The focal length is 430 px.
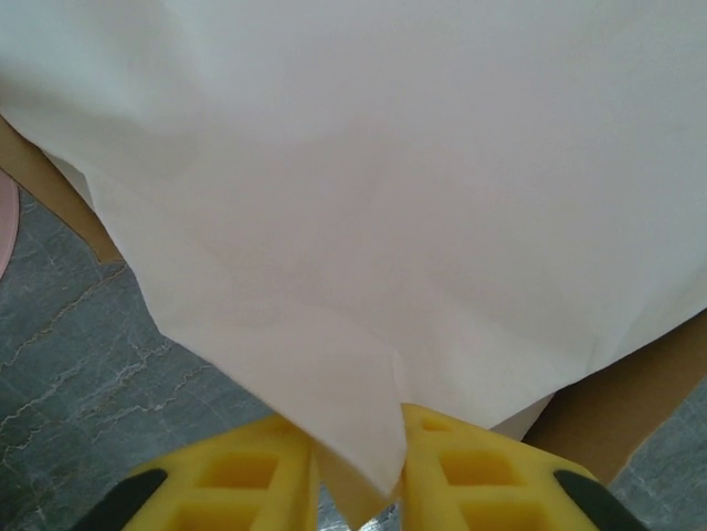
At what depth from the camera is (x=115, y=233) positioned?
94 millimetres

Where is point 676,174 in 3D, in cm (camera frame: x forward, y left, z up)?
(10.5, -7.8, 2.2)

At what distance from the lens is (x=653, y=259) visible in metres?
0.103

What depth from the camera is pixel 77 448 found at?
6.21 inches

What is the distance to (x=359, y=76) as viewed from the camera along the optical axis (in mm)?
119

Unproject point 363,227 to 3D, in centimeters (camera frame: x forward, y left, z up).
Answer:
(11.1, -0.2, 0.9)

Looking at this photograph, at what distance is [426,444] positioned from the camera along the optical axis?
2.83 inches

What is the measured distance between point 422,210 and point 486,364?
0.149 ft

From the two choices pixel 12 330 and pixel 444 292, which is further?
pixel 12 330

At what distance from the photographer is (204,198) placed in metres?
0.105

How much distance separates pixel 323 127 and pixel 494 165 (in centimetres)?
4.7

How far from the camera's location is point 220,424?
15.7 cm

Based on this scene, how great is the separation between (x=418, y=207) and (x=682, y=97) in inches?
2.90

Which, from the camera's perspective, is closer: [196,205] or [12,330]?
[196,205]

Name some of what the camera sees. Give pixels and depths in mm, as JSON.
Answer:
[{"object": "white napkin", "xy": [388, 221], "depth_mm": 112}]

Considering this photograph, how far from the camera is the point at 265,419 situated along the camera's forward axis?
8.2 cm

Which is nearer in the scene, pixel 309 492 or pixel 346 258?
pixel 309 492

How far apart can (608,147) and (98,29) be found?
13.4 cm
